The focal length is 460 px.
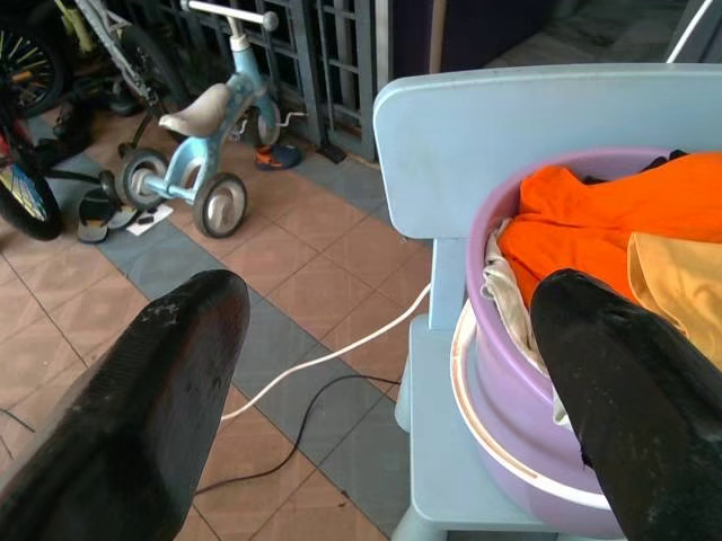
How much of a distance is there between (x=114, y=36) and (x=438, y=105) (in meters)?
1.391

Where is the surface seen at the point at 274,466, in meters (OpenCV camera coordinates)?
(-0.177, 0.377, 0.870)

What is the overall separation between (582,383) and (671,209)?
330 mm

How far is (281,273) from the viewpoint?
114.9 centimetres

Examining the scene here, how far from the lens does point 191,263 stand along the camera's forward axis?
119.2 centimetres

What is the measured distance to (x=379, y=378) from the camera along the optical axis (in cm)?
96.0

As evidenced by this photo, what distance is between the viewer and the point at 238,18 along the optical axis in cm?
118.9

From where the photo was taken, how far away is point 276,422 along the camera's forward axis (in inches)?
36.16

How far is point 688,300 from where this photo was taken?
26.4 centimetres

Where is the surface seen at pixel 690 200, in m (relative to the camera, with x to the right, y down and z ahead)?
(0.240, -0.051, 0.338)

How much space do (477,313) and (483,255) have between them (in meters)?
0.060

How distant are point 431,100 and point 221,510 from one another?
0.789 metres

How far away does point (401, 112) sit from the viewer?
0.458 m

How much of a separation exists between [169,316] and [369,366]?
926mm

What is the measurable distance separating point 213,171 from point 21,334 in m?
0.608

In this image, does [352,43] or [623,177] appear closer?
[623,177]

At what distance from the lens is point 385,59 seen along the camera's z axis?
132.0 centimetres

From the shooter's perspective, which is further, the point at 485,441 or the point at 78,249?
the point at 78,249

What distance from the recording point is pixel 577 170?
448 mm

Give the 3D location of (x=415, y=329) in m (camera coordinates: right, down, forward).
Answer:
(0.074, 0.093, 0.699)

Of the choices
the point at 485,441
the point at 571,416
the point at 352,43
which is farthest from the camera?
the point at 352,43

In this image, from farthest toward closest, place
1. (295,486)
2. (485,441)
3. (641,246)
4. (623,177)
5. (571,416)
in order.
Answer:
(295,486), (623,177), (485,441), (641,246), (571,416)

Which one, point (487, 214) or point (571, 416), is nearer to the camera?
point (571, 416)
